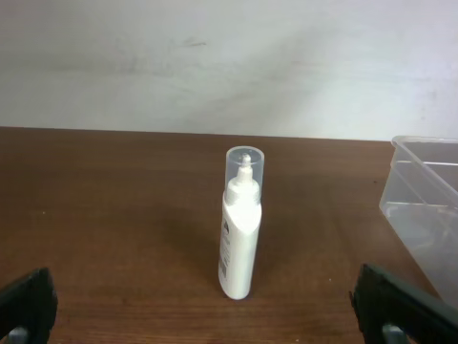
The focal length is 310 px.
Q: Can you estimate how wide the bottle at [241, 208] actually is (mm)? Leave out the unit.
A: 30
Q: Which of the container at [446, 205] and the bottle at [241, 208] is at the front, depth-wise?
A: bottle
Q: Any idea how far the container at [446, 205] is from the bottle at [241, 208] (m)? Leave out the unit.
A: 0.203
